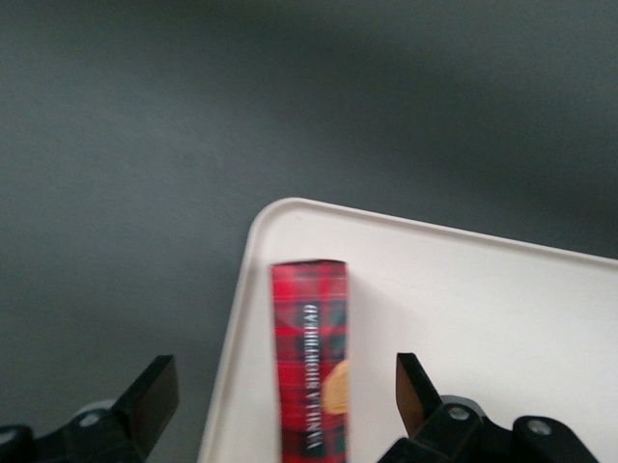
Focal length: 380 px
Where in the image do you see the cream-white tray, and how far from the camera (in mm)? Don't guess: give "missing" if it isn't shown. [483, 318], 287 mm
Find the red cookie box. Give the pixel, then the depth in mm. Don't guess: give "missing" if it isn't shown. [310, 363], 192 mm
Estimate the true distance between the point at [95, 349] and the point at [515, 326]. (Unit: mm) About 328 mm.
